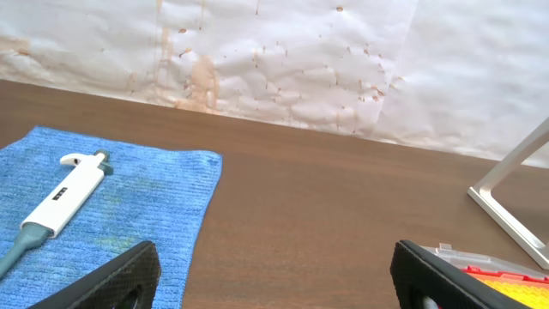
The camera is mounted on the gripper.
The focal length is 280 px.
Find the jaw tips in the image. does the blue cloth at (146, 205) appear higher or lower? Higher.
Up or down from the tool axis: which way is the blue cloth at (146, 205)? Down.
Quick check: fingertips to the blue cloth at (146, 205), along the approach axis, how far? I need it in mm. 194 millimetres.
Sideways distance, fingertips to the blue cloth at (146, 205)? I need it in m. 0.162 metres left.
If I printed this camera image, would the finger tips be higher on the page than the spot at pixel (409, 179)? No.
